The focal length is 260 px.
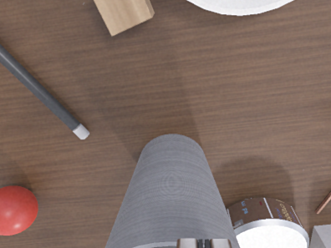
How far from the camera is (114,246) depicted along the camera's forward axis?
120 mm

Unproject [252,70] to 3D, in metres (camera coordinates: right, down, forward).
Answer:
(0.062, -0.038, 0.189)

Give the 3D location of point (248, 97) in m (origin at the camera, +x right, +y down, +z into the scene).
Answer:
(0.063, -0.020, 0.198)

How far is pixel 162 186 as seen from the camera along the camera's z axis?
0.147 metres

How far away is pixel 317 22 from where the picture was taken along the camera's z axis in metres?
0.173

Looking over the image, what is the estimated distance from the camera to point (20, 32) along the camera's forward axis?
0.182 m

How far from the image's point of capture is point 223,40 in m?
0.180

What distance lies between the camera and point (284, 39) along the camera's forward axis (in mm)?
178

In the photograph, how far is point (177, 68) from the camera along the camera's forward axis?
0.190m

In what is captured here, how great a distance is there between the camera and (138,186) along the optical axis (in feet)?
0.521

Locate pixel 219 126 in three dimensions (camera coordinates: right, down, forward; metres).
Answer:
(0.044, 0.002, 0.211)

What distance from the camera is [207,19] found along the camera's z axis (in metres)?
0.174
